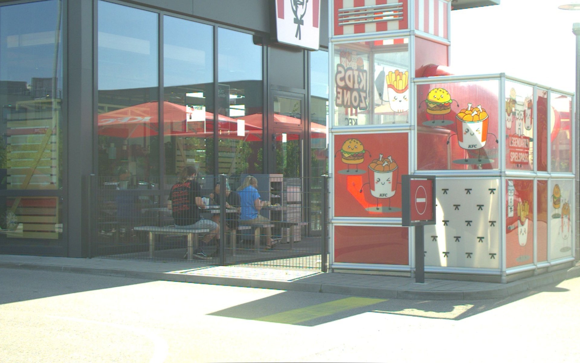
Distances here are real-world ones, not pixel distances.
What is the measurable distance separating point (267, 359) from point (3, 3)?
10.7m

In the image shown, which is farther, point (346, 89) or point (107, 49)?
point (107, 49)

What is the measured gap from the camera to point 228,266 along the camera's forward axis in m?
14.8

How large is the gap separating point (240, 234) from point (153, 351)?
26.5ft

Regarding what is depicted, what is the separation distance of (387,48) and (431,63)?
57.9 inches

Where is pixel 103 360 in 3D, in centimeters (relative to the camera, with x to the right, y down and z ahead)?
(-145, 142, 813)

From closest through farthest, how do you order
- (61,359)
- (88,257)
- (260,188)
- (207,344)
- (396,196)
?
(61,359)
(207,344)
(396,196)
(88,257)
(260,188)

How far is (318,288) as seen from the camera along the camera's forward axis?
488 inches

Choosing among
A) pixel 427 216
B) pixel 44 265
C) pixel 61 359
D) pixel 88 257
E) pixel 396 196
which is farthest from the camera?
pixel 88 257

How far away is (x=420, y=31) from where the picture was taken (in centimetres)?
1312

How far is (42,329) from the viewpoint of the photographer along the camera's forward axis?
961 cm

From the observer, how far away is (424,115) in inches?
518

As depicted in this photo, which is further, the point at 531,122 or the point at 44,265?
the point at 44,265

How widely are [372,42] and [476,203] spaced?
2510mm

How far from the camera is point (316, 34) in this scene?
21389 mm

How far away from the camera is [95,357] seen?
8262 millimetres

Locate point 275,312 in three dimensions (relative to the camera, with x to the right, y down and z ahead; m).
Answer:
(-0.13, 1.39, 10.74)

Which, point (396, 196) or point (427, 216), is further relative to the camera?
point (396, 196)

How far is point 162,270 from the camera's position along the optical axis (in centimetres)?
1405

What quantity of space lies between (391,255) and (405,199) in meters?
0.75

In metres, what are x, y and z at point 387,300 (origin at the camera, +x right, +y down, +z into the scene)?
(1.14, 1.39, 11.87)

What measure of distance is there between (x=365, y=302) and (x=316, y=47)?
34.8 ft

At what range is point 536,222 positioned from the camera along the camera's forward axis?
43.6ft
